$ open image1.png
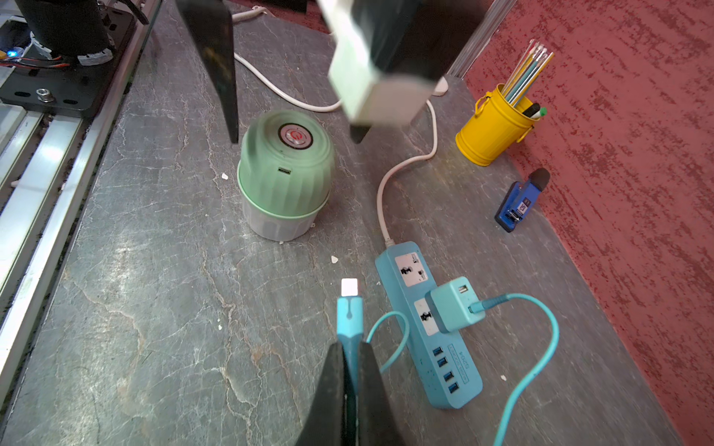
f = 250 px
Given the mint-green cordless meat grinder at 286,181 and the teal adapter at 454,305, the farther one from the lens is the teal adapter.
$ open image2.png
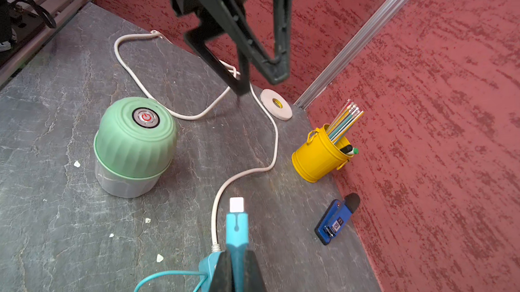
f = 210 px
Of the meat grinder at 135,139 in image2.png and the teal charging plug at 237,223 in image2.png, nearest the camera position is the teal charging plug.
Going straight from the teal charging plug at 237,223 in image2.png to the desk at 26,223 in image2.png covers 10.1 inches.
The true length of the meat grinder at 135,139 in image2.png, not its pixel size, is 4.9 inches.
